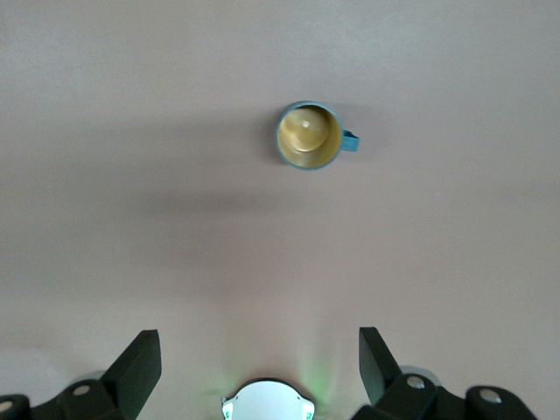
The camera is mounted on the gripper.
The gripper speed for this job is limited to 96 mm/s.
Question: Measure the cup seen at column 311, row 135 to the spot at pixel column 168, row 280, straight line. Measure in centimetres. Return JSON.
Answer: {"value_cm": 34.8}

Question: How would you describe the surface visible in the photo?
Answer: A plain, pale greyish surface

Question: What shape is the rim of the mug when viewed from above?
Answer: Round

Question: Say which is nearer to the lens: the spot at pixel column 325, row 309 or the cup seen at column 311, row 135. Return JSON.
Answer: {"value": "cup seen at column 311, row 135"}

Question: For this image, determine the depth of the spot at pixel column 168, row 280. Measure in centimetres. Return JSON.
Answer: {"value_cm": 59.1}

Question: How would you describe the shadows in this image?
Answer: Soft and diffuse

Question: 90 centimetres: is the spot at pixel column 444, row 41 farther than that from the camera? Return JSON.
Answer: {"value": false}

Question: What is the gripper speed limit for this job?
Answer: The gripper speed limit for this job is 96 mm/s.

